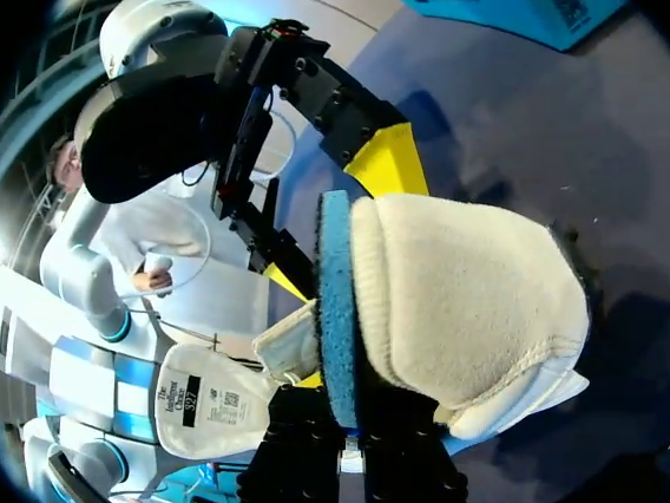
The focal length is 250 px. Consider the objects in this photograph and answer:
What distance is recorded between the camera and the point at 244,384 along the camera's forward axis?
13.3 cm

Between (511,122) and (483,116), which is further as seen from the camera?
(483,116)

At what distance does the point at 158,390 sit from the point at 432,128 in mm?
307

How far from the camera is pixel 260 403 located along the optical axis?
132 mm

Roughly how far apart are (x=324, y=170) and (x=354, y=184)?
0.14 m

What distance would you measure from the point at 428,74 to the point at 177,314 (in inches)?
93.03

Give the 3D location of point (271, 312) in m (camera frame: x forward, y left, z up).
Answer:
(0.498, 0.133, -0.125)

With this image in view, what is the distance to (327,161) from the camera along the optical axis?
0.45m

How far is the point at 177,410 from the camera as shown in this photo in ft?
0.34

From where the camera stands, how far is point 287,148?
182.8 centimetres

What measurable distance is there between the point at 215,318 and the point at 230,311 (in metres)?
0.17

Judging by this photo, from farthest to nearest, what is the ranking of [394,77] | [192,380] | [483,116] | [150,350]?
[150,350]
[394,77]
[483,116]
[192,380]

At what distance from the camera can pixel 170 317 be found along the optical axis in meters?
1.82

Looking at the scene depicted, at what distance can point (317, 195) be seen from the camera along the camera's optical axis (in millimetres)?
442

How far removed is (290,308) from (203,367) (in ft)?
0.94

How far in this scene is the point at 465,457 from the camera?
3.86 inches

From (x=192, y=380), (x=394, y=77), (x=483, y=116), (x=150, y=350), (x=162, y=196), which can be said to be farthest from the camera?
(x=162, y=196)

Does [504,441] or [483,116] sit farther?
[483,116]

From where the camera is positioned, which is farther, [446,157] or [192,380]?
[446,157]

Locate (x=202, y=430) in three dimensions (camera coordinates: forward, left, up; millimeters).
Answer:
(104, 82, -103)

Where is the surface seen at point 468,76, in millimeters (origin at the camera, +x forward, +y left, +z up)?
(175, -127, 179)

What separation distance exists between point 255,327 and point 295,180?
6.412ft

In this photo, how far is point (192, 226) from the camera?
0.72 metres
